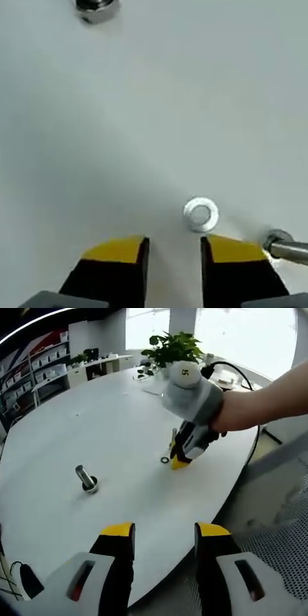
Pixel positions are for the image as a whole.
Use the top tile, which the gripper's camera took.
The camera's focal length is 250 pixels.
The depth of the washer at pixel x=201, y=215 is 13.3 cm.
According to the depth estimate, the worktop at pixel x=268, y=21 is 16.6 cm from the camera.
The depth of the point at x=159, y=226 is 13.4 cm.
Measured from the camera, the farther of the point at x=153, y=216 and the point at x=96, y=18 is the point at x=96, y=18.
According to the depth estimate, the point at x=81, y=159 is 14.8 cm from the camera.
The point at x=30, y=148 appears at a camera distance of 15.4 cm.
